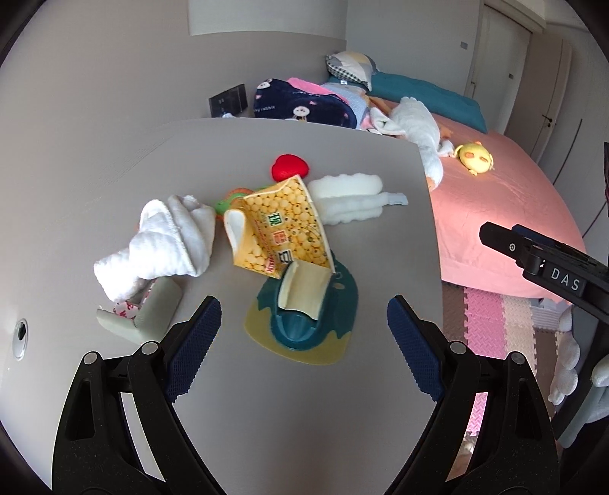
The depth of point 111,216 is 25 cm.
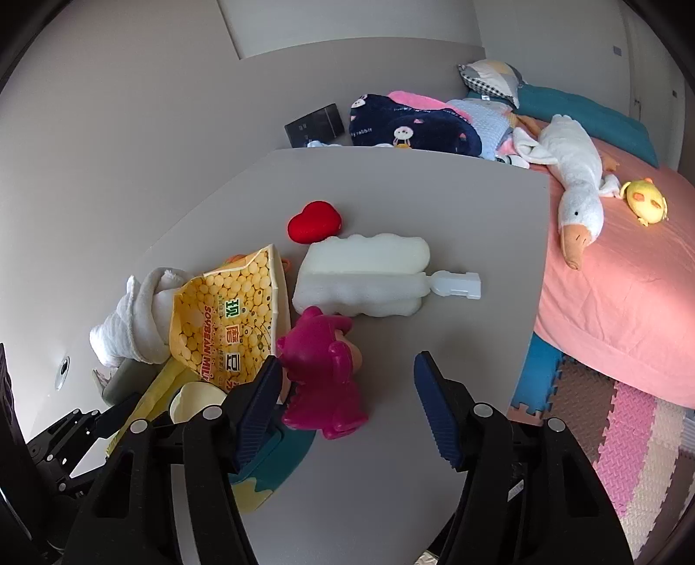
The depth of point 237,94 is 38 cm.
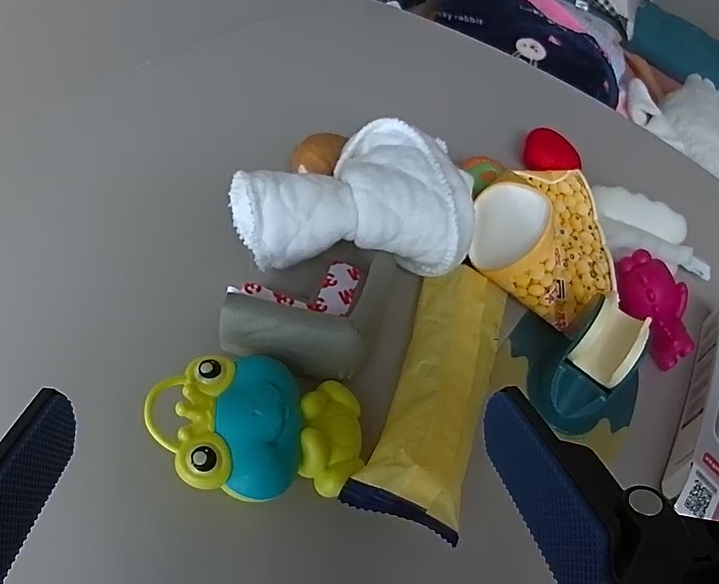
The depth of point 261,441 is 16 cm.
